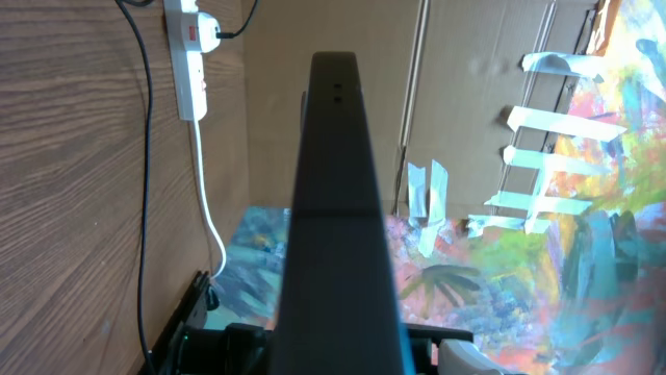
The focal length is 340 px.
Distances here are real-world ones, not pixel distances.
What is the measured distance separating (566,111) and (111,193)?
41.47 inches

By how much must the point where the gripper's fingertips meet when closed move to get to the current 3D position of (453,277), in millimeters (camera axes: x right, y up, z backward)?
(407, -271, -1054)

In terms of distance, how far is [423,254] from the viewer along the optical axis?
3.642 ft

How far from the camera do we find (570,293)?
46.14 inches

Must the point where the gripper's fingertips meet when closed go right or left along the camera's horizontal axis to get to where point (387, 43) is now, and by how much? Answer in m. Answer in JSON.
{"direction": "right", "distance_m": 0.136}

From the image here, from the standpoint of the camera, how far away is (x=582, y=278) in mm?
1148

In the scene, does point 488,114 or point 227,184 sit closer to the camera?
point 227,184

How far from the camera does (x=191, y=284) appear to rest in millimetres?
595

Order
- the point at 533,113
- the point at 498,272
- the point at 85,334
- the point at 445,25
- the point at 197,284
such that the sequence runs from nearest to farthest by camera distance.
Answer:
the point at 85,334
the point at 197,284
the point at 445,25
the point at 533,113
the point at 498,272

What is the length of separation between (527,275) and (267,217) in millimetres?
892

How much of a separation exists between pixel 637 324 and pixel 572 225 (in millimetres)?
534

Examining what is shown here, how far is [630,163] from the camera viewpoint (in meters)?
0.976

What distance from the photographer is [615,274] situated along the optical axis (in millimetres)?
1142

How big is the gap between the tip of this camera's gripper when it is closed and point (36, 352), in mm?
321

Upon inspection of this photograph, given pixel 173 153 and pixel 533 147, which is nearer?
pixel 173 153

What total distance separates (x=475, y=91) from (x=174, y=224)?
2.583ft

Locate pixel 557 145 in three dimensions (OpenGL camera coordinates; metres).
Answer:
(0.635, 0.122, -0.953)

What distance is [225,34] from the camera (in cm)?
48.4

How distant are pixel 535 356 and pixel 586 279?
37.6cm

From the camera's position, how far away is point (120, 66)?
36.3 centimetres

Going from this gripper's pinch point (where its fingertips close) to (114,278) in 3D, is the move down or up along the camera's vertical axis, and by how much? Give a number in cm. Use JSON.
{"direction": "down", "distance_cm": 6.7}

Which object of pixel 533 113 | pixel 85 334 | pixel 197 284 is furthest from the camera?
pixel 533 113

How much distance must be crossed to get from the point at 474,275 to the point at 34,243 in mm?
1159

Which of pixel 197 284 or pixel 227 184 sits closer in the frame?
pixel 197 284

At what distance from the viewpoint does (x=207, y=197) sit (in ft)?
2.147

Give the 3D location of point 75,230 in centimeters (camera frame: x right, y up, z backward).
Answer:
(-24.1, -4.0, -31.1)

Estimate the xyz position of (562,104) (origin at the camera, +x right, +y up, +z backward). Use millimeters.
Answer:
(616, 225, -903)
